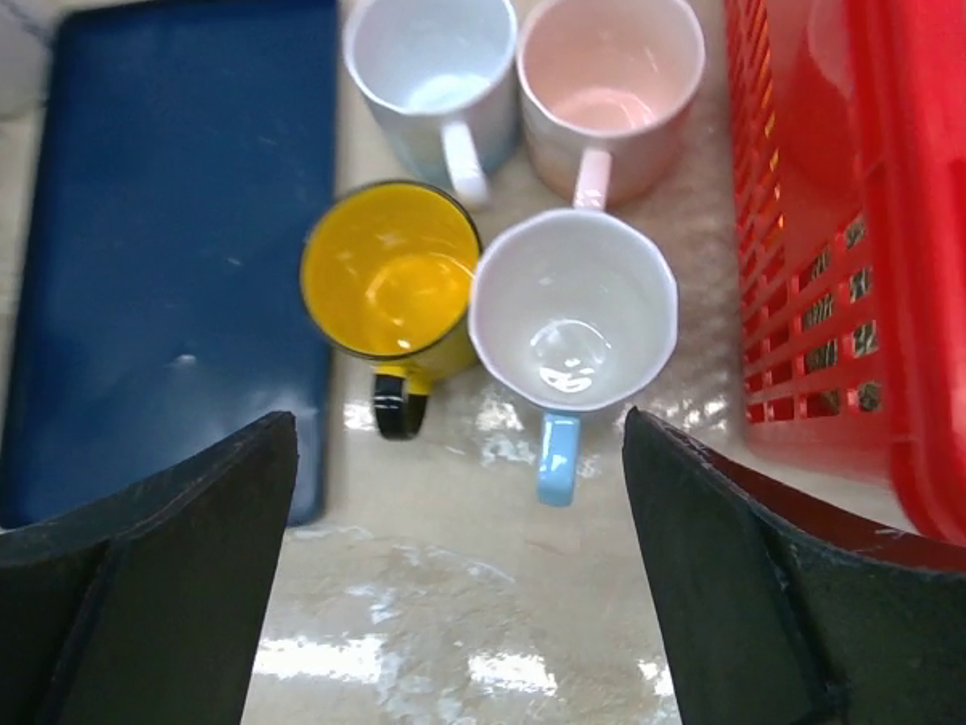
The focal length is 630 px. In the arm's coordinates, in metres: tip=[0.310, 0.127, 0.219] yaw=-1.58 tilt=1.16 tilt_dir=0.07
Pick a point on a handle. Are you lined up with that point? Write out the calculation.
Handle: at (560, 439)
Where the gripper would land if it went straight down: (524, 483)
Gap right in the image: about 0.022 m
Gap up in the image: about 0.010 m
Image right, in the arm's axes = (cos(yaw), sin(yaw)) = (cos(-1.58), sin(-1.58)) = (-0.009, -1.000)
Image up, in the arm's axes = (-sin(yaw), cos(yaw)) = (1.000, -0.009)
Move = gap right * image right + gap up * image up = 0.022 * (-0.009, -1.000) + 0.010 * (1.000, -0.009) = (0.010, -0.022) m
Target = tip + move = (0.310, 0.127) + (0.010, -0.022) = (0.320, 0.105) m
Distance to move = sqrt(0.010^2 + (-0.022)^2) = 0.024 m
Lined up (within 0.02 m)? 0.024 >= 0.02, so no
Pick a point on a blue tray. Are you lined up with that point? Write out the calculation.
Blue tray: at (185, 169)
Where the gripper would land if it went straight down: (524, 483)
Gap right in the image: about -0.221 m
Gap up in the image: about 0.206 m
Image right, in the arm's axes = (cos(yaw), sin(yaw)) = (cos(-1.58), sin(-1.58)) = (-0.009, -1.000)
Image up, in the arm's axes = (-sin(yaw), cos(yaw)) = (1.000, -0.009)
Move = gap right * image right + gap up * image up = -0.221 * (-0.009, -1.000) + 0.206 * (1.000, -0.009) = (0.208, 0.219) m
Target = tip + move = (0.310, 0.127) + (0.208, 0.219) = (0.518, 0.346) m
Distance to move = sqrt(0.208^2 + 0.219^2) = 0.302 m
Lined up (within 0.02 m)? 0.302 >= 0.02, so no
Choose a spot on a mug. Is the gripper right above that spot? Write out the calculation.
Mug: at (431, 32)
Where the gripper would land if it went straight down: (524, 483)
Gap right in the image: about -0.040 m
Gap up in the image: about 0.239 m
Image right, in the arm's axes = (cos(yaw), sin(yaw)) = (cos(-1.58), sin(-1.58)) = (-0.009, -1.000)
Image up, in the arm's axes = (-sin(yaw), cos(yaw)) = (1.000, -0.009)
Move = gap right * image right + gap up * image up = -0.040 * (-0.009, -1.000) + 0.239 * (1.000, -0.009) = (0.239, 0.038) m
Target = tip + move = (0.310, 0.127) + (0.239, 0.038) = (0.549, 0.165) m
Distance to move = sqrt(0.239^2 + 0.038^2) = 0.242 m
Lined up (within 0.02 m)? 0.242 >= 0.02, so no
